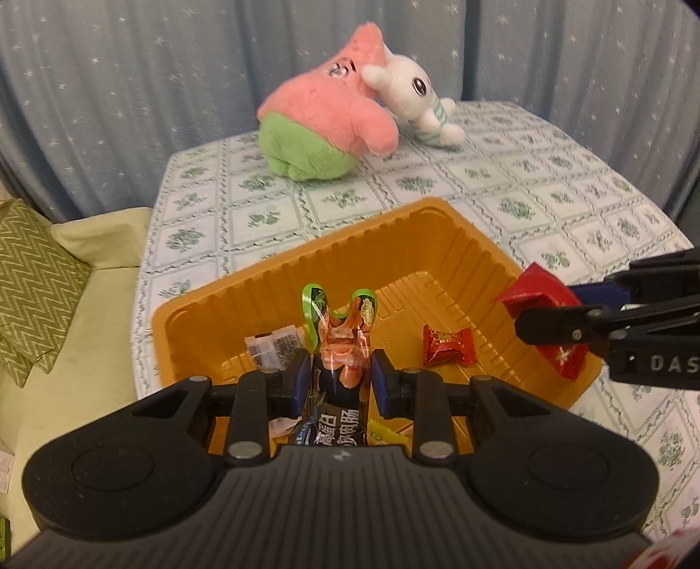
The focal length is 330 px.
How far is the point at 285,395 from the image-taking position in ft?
0.32

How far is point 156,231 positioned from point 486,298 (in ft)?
1.30

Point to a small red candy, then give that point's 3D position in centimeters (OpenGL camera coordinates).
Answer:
(446, 347), at (8.2, -5.5, -24.3)

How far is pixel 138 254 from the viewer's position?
2.591 ft

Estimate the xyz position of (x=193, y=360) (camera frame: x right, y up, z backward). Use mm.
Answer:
(-114, -64, -228)

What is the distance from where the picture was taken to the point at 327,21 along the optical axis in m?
0.54

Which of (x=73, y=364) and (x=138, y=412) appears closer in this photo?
(x=138, y=412)

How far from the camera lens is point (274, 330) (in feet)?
0.86

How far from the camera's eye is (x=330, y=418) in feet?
0.42

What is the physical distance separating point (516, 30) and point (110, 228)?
1.16m

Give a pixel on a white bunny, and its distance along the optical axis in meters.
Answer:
[414, 99], 0.389 meters

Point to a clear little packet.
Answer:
(274, 348)

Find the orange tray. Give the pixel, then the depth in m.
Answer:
[280, 280], 0.253 m

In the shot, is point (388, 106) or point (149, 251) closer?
point (149, 251)

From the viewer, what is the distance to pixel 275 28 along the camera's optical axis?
57.3 cm

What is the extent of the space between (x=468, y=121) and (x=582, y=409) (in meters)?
0.54

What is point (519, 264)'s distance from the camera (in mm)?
318

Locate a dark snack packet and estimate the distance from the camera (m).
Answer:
(339, 385), 0.134 m

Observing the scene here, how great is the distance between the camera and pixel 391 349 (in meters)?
0.26

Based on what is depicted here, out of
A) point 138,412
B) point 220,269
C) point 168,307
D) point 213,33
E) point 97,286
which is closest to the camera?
point 138,412

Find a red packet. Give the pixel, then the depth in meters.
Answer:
(540, 298), 0.146 meters

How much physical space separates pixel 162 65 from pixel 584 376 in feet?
2.91

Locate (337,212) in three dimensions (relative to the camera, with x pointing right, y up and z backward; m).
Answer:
(-0.004, 0.077, -0.380)
